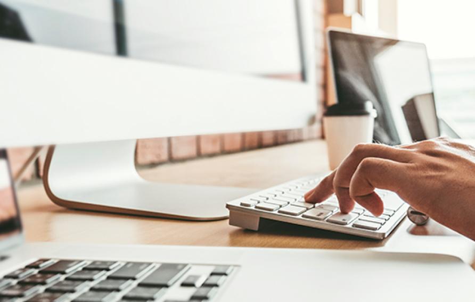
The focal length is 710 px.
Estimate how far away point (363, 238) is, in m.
0.633
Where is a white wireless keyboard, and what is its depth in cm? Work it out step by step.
Position in the image: (316, 214)
Edge pixels: (226, 204), (403, 217)
Apparent size = √((403 - 226)² + (217 - 204)²) = 177 px
True size ≈ 16.6 cm
Distance from the camera = focal length · true size / apparent size = 710 · 16.6 / 177 = 66.6 cm
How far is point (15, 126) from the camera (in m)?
0.568
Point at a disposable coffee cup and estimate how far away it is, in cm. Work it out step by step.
Position in the image: (347, 129)
Edge pixels: (328, 164), (367, 101)
Apparent size = √((367 - 328)² + (164 - 101)²) = 74 px
True size ≈ 10.3 cm
Distance from the camera = focal length · true size / apparent size = 710 · 10.3 / 74 = 98.8 cm
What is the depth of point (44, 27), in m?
0.595
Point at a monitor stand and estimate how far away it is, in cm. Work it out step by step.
Position in the image: (124, 184)
Edge pixels: (44, 167), (255, 191)
Apparent size = √((255 - 44)² + (191 - 167)²) = 212 px
True size ≈ 23.4 cm
Distance from the camera = focal length · true size / apparent size = 710 · 23.4 / 212 = 78.4 cm
